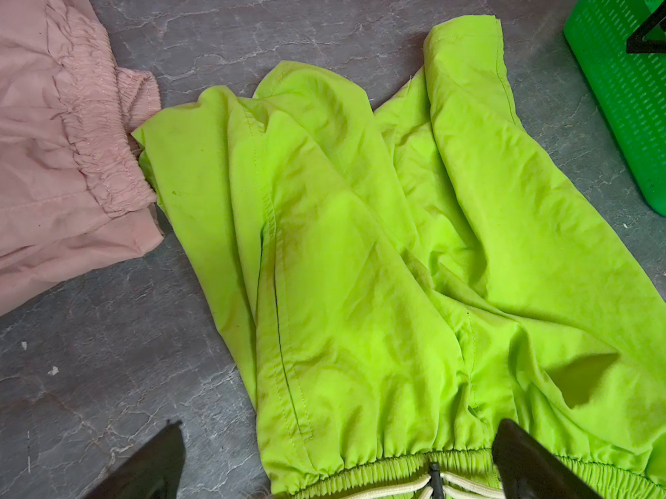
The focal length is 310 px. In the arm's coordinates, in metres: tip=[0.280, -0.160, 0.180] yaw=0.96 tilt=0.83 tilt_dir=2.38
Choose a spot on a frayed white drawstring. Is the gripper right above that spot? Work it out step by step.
Frayed white drawstring: pixel (484, 497)
Going straight down, the gripper lands at: (302, 408)
Error right in the image ≈ 0.132 m
Error up in the image ≈ -0.056 m
Image right, in the arm's axes = (cos(yaw), sin(yaw)) = (cos(0.96), sin(0.96)) = (0.574, 0.819)
Image up, in the arm's axes = (-sin(yaw), cos(yaw)) = (-0.819, 0.574)
Move = error right · image right + error up · image up = 0.132 · (0.574, 0.819) + (-0.056) · (-0.819, 0.574) = (0.122, 0.076) m
Target = tip + move = (0.280, -0.160) + (0.122, 0.076) = (0.402, -0.084) m
Distance to move = √(0.122² + 0.076²) = 0.144 m
Lined up (within 0.02 m)? 0.144 ≥ 0.02, so no
